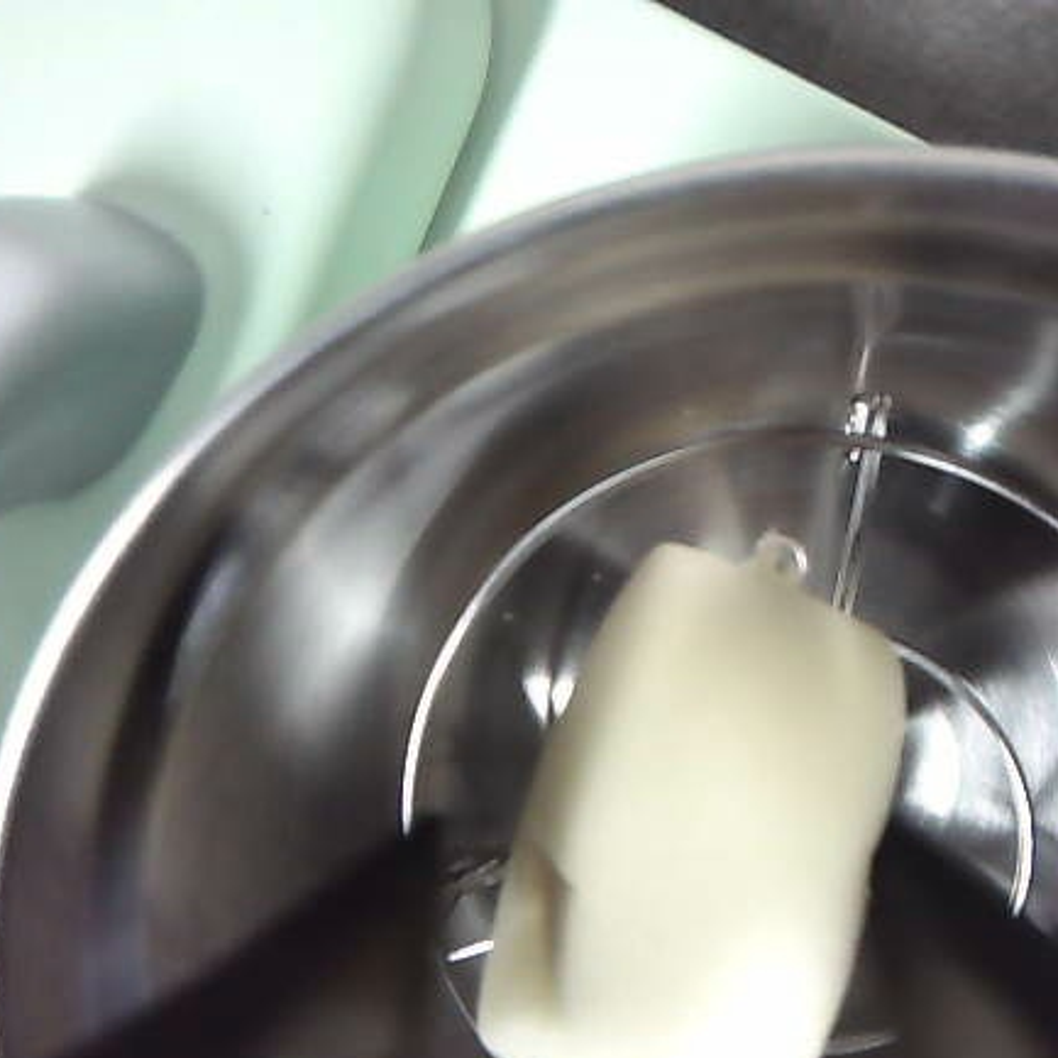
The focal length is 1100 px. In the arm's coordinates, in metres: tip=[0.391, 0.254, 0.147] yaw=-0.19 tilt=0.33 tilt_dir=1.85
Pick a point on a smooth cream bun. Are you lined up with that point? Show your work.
Smooth cream bun: pixel (702, 844)
Going straight down, the gripper lands at: (658, 847)
Error right in the picture ~ 0.006 m
Error up in the picture ~ 0.005 m
Picture right, in the arm's axes = (cos(yaw), sin(yaw)) = (cos(-0.19), sin(-0.19)) = (0.982, -0.189)
Picture up, in the arm's axes = (-sin(yaw), cos(yaw)) = (0.189, 0.982)
Move = error right * picture right + error up * picture up = 0.006 * (0.982, -0.189) + 0.005 * (0.189, 0.982) = (0.007, 0.004) m
New position = tip + move = (0.391, 0.254) + (0.007, 0.004) = (0.398, 0.258) m
Length of the move = sqrt(0.007**2 + 0.004**2) = 0.008 m
Lined up (within 0.02 m)? 0.008 < 0.02, so yes
